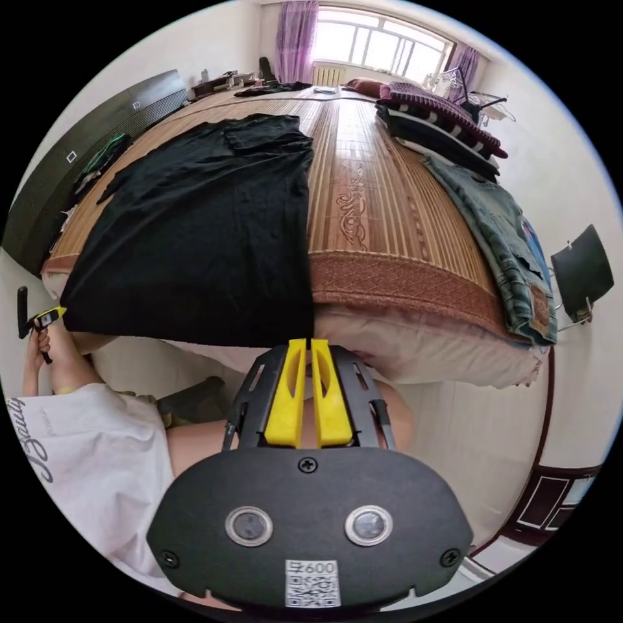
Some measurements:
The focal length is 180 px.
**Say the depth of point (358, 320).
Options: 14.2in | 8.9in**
8.9in

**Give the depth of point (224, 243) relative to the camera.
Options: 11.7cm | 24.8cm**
24.8cm

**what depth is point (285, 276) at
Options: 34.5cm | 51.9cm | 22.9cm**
22.9cm

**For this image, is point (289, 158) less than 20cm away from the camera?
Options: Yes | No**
No

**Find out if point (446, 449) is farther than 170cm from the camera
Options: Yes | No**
No

